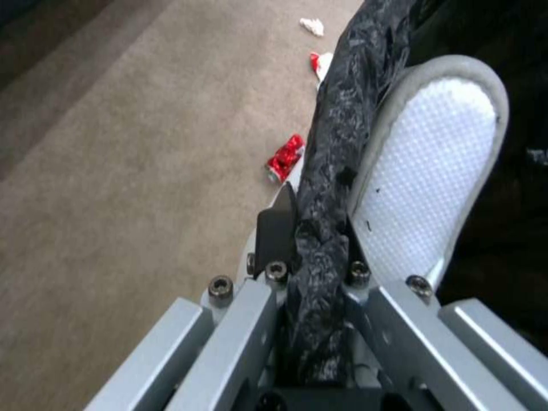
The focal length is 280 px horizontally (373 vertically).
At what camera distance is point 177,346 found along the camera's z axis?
72 millimetres

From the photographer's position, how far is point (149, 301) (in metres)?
0.439

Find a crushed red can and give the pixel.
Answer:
[285,165]

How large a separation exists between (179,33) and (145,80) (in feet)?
0.640

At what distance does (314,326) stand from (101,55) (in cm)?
77.1

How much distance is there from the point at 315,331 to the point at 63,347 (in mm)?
434

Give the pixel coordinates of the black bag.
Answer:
(343, 125)

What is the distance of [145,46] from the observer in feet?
2.417

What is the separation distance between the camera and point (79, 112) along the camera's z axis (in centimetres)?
56.7

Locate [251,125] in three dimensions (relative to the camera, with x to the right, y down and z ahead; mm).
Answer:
(-56, -155, 730)

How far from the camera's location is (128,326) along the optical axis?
0.414 metres

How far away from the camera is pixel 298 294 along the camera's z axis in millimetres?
91

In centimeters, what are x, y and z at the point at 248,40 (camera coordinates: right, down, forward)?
(-8.0, -39.4, 89.2)

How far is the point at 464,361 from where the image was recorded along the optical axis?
2.51 inches

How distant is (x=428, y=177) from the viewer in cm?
14.7

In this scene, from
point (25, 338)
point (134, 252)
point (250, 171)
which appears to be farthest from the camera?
point (250, 171)

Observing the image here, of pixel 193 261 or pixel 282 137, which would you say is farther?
pixel 282 137

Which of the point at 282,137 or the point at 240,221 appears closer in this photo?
the point at 240,221

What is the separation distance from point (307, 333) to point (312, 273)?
0.047 ft
